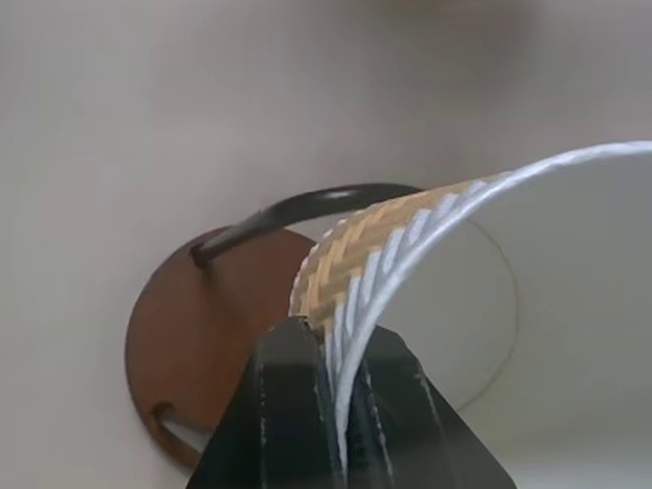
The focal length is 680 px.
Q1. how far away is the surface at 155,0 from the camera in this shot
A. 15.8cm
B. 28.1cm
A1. B. 28.1cm

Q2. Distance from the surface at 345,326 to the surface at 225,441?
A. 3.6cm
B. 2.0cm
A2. B. 2.0cm

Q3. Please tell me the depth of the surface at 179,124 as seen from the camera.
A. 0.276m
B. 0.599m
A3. A. 0.276m

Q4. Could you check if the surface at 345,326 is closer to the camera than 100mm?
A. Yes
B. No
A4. A. Yes

